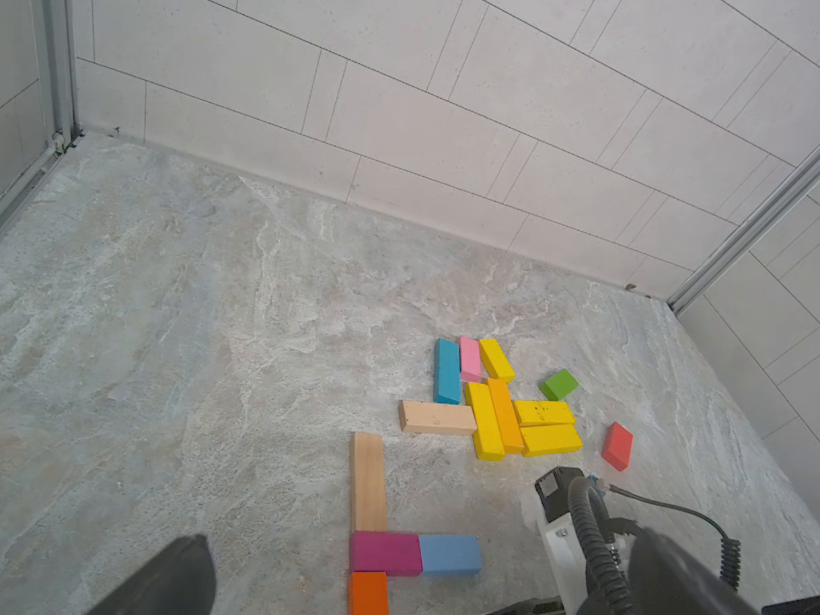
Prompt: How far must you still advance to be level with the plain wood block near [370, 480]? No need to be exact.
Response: 23 cm.

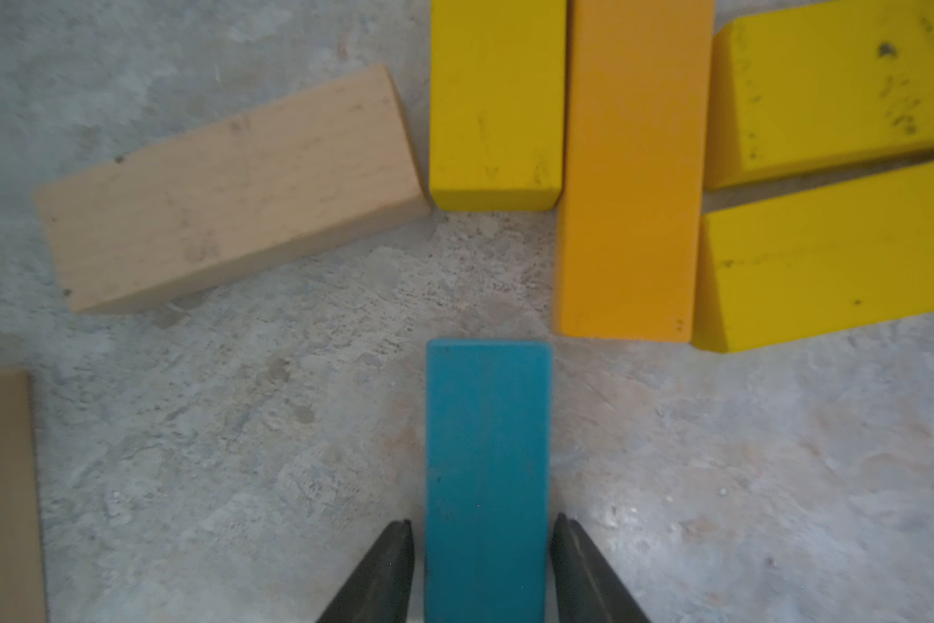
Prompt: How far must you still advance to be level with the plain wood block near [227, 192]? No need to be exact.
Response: 2 cm.

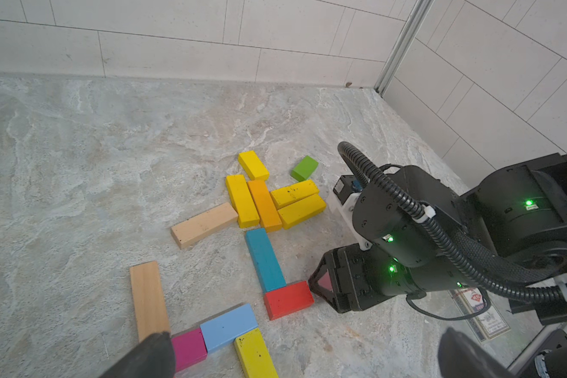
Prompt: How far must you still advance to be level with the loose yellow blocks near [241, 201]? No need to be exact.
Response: 32 cm.

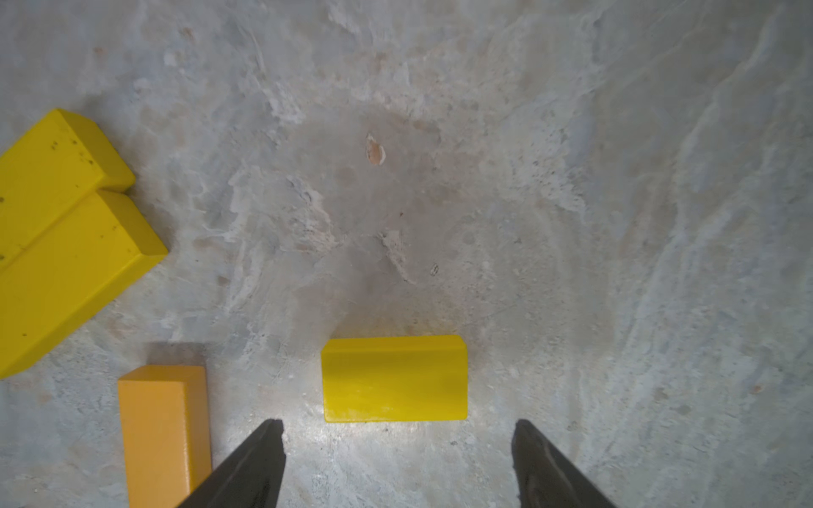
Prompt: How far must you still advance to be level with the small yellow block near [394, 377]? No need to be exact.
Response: 2 cm.

